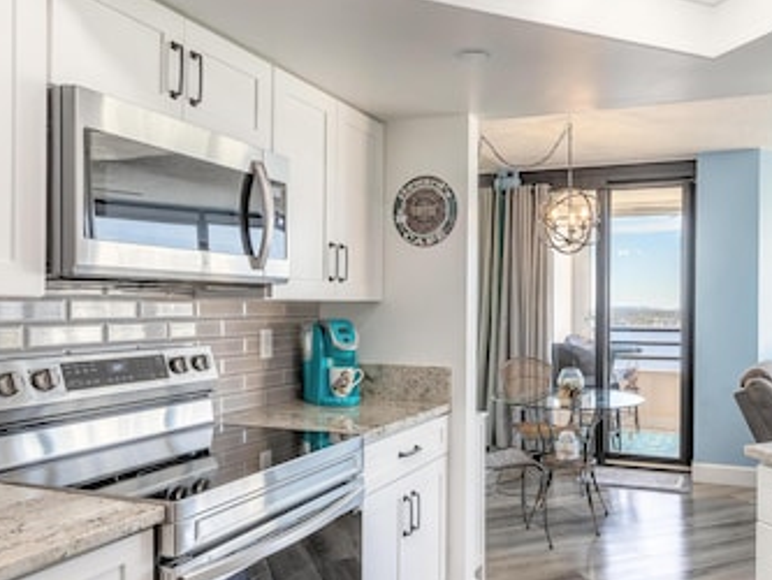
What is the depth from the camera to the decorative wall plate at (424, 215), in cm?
307.4
